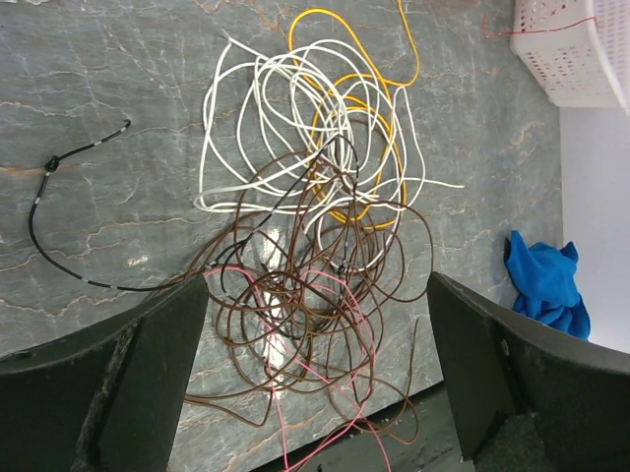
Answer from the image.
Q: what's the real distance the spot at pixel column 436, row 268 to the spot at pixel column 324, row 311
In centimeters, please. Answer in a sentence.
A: As the crow flies, the spot at pixel column 436, row 268 to the spot at pixel column 324, row 311 is 16.2 centimeters.
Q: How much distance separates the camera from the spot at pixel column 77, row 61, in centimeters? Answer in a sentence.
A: From the viewpoint of this photo, the spot at pixel column 77, row 61 is 18.6 centimeters away.
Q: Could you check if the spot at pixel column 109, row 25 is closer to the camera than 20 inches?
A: Yes.
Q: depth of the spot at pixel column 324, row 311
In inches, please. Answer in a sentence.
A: Measured from the camera, the spot at pixel column 324, row 311 is 11.3 inches away.
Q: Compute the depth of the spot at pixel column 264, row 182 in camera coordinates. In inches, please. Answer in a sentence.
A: The camera is separated from the spot at pixel column 264, row 182 by 9.9 inches.
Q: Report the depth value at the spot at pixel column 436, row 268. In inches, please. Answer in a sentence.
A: In camera coordinates, the spot at pixel column 436, row 268 has a depth of 15.6 inches.
